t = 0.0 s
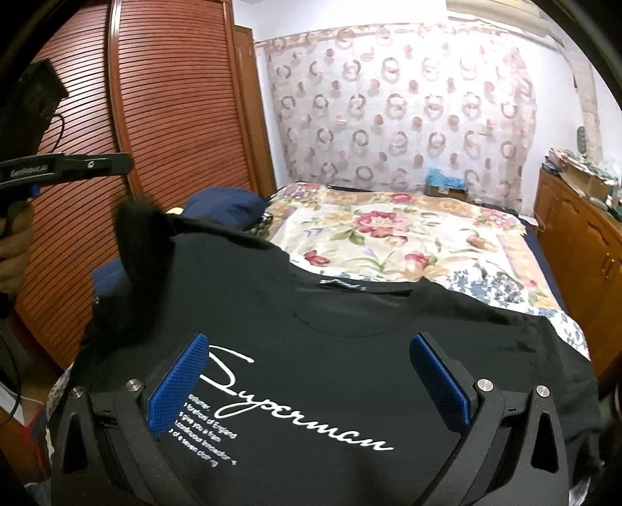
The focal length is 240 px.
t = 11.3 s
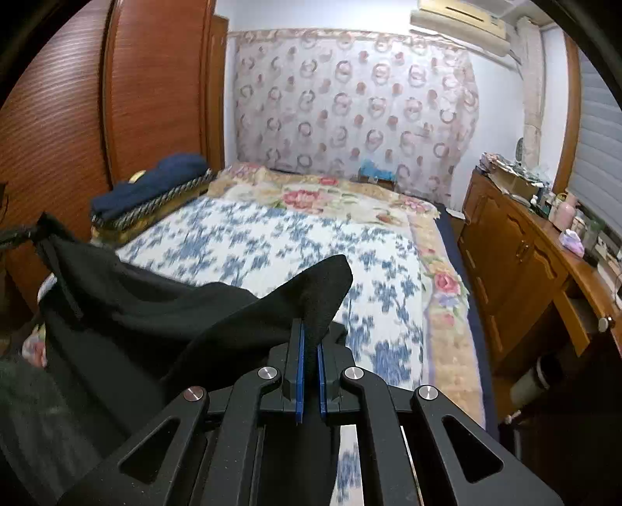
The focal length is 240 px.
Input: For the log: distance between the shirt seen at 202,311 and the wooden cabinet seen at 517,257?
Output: approximately 141.4 centimetres
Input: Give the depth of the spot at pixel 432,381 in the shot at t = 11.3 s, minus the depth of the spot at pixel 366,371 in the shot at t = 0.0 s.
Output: 23.9 centimetres
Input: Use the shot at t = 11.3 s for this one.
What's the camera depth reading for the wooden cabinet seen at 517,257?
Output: approximately 93.4 centimetres
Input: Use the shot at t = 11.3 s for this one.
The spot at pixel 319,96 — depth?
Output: approximately 163.5 centimetres
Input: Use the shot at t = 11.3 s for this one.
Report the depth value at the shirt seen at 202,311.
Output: approximately 14.6 centimetres
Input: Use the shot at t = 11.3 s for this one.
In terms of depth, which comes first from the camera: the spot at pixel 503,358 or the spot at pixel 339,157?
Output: the spot at pixel 503,358
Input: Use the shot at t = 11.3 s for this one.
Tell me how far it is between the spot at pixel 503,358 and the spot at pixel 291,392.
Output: approximately 131.5 centimetres
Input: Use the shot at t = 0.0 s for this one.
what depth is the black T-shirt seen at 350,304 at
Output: approximately 25.9 centimetres
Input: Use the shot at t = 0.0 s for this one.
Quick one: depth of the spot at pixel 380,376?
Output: approximately 19.0 centimetres
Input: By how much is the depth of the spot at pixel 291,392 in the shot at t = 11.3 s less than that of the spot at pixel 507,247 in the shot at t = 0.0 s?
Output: 61.6 centimetres
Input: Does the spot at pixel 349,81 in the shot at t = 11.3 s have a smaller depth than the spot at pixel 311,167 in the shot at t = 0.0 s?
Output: yes
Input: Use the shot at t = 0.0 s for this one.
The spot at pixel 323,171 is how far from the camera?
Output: approximately 195.8 centimetres
